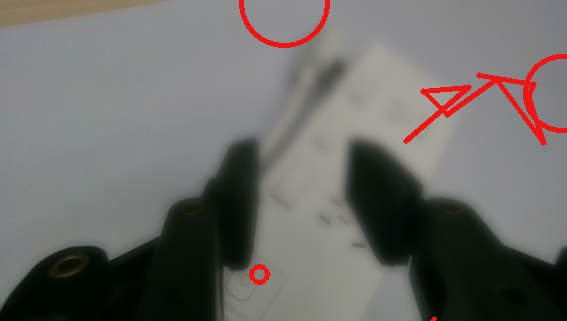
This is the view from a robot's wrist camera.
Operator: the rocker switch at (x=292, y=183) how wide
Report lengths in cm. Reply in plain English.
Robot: I'd put it at 1.4 centimeters.
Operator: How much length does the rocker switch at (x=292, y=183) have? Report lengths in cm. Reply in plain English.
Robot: Looks like 2.9 centimeters.
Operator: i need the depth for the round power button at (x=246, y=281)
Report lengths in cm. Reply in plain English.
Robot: Maybe 14.3 centimeters.
